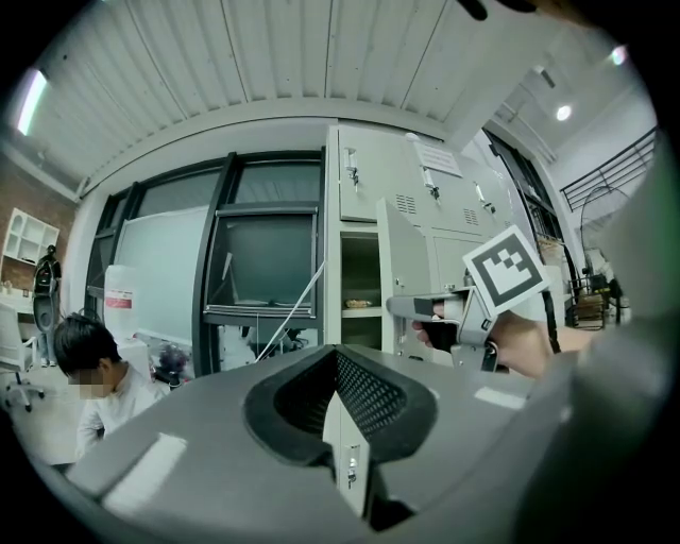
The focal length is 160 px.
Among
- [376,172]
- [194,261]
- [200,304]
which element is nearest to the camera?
[376,172]

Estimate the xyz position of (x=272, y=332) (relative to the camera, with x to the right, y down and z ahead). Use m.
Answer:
(-0.510, 0.474, 1.150)

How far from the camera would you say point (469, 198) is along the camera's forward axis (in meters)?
0.51

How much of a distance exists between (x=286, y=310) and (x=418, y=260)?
989 mm

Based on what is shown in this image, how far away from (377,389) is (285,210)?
130.1 centimetres

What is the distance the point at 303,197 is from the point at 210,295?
3.765 ft

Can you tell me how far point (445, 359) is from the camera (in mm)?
346

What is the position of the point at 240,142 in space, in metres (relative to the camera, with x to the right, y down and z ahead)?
(-0.940, -1.237, 1.157)

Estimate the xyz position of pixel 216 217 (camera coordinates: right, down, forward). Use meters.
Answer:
(-1.011, -0.446, 1.106)

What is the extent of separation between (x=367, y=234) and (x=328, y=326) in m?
0.27

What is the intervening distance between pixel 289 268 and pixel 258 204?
0.58 meters

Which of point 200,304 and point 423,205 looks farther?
point 200,304

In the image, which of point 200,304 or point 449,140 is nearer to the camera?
point 200,304

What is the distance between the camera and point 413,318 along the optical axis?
18.8cm

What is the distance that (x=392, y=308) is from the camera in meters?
0.22

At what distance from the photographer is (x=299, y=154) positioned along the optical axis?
136.9cm

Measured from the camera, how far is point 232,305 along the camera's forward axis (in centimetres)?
114.0

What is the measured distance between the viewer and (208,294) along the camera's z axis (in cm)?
101.8

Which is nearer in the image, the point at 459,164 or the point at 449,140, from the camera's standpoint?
the point at 459,164

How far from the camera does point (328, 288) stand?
0.39 metres

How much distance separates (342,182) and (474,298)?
438mm

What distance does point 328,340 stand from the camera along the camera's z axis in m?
0.37

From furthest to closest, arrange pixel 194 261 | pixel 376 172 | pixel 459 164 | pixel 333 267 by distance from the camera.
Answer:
pixel 194 261 → pixel 459 164 → pixel 376 172 → pixel 333 267
